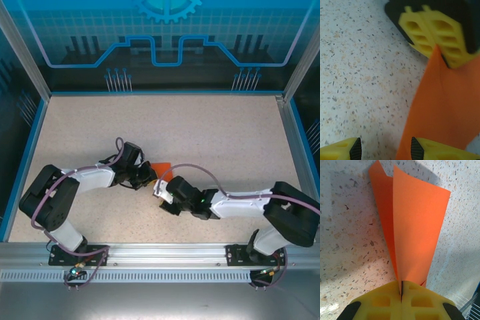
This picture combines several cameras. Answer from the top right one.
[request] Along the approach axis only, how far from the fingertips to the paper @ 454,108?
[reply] ~49 mm.
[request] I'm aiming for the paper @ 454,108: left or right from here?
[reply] Right.
